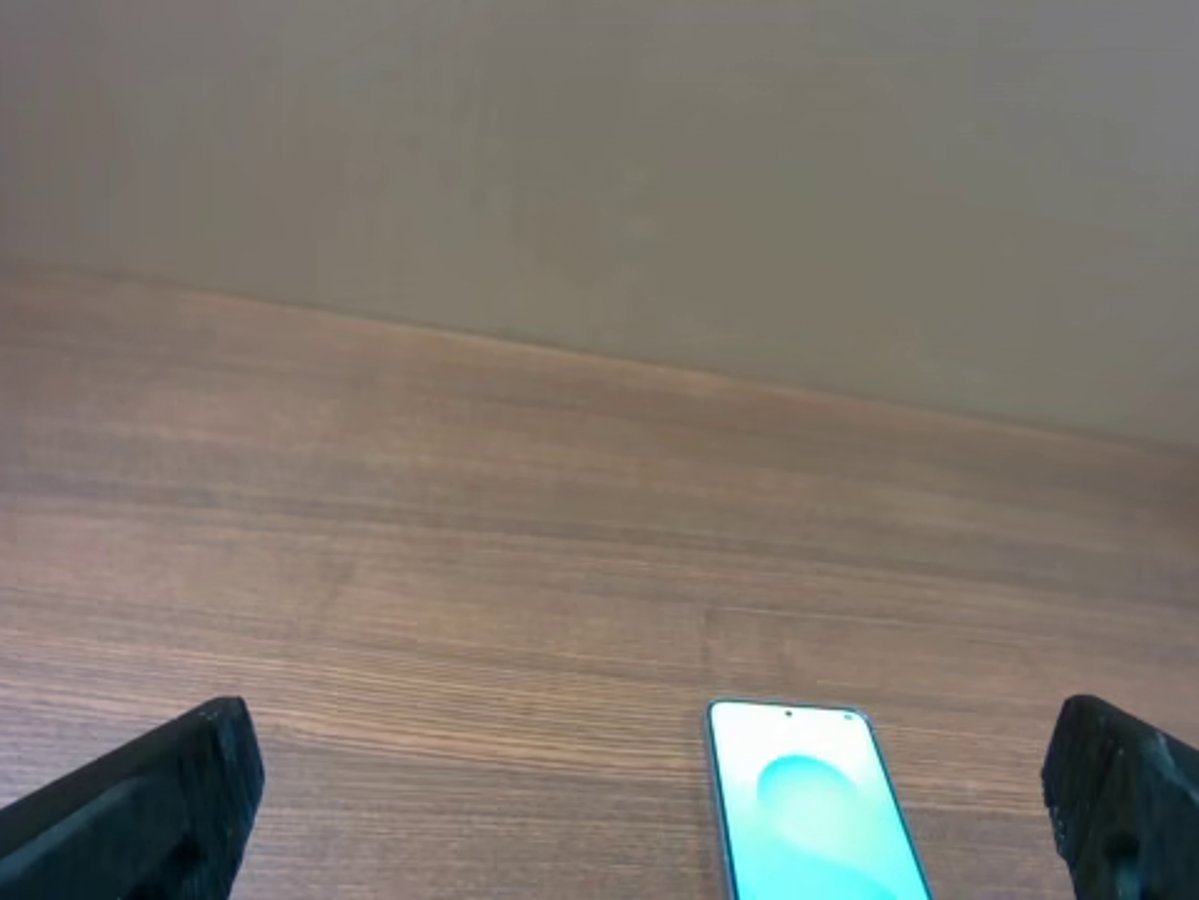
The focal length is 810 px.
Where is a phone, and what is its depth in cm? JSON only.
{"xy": [810, 811], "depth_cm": 29.1}
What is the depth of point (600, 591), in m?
0.383
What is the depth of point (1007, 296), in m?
0.626
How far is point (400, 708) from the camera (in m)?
0.302
